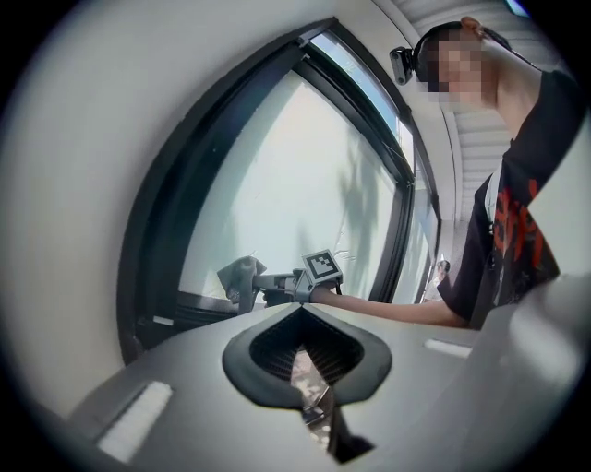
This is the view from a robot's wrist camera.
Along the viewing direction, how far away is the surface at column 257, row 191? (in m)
Around 0.321 m.
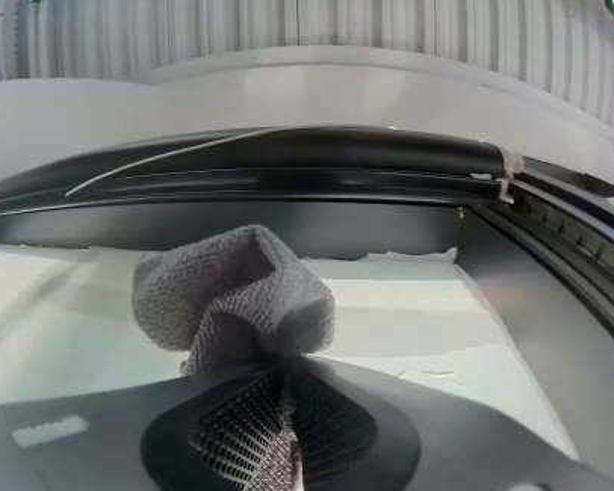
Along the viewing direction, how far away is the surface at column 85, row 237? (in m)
Around 0.207 m.
